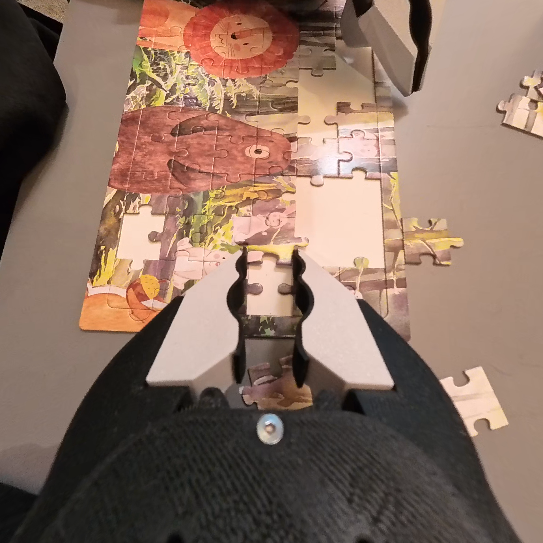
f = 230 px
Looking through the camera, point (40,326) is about 15.1 centimetres away.
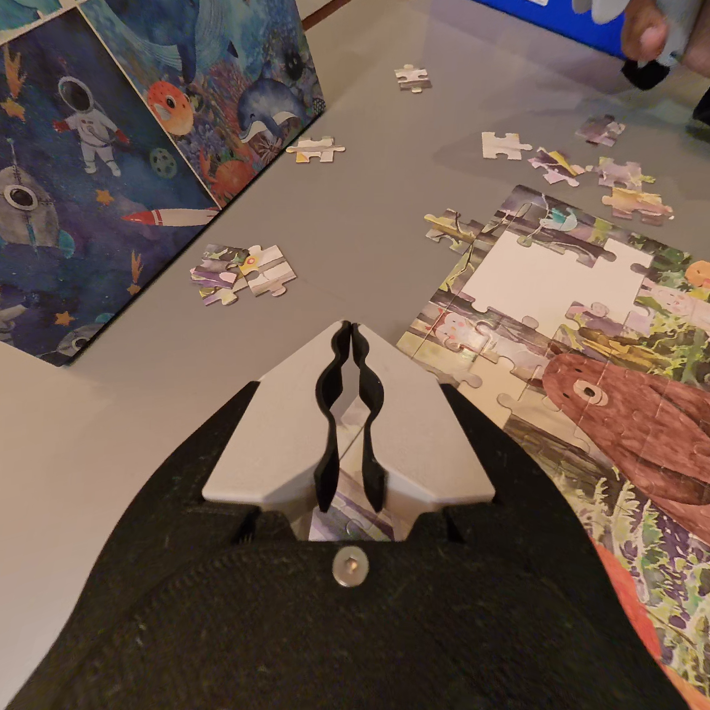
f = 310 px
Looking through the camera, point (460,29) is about 34.4 centimetres away.
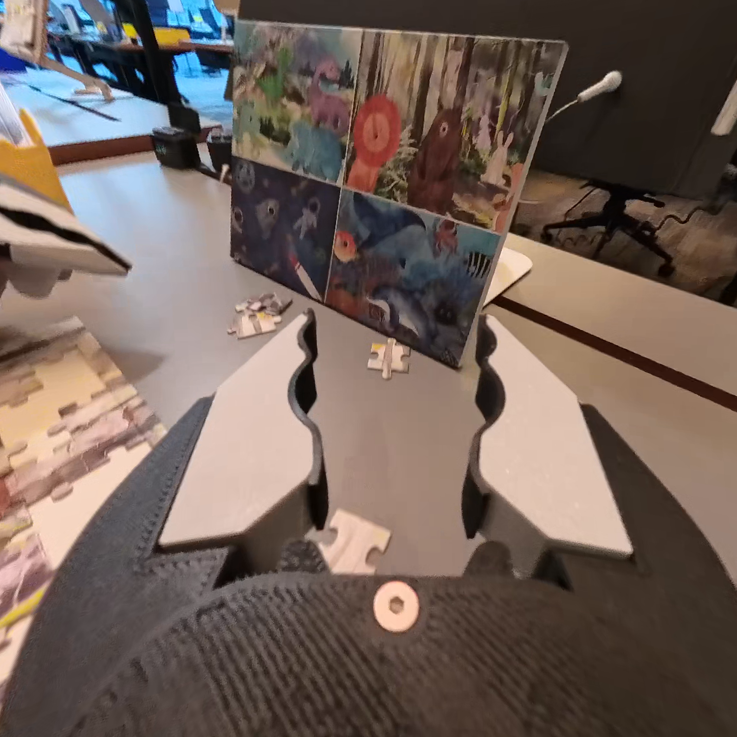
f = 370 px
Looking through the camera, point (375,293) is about 33.4 centimetres away.
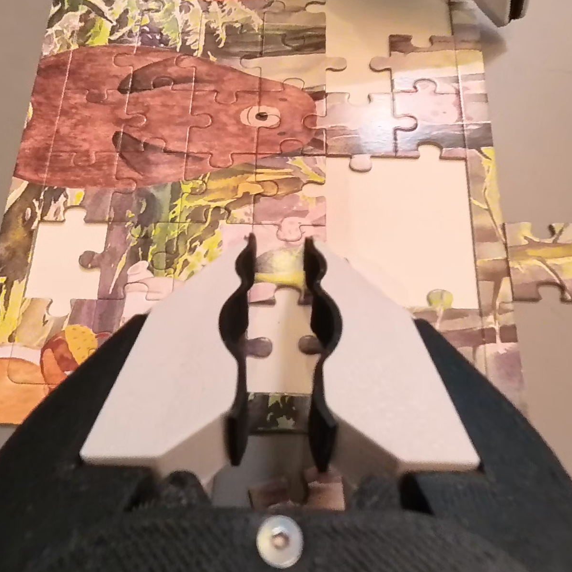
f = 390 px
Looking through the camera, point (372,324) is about 9.2 centimetres away.
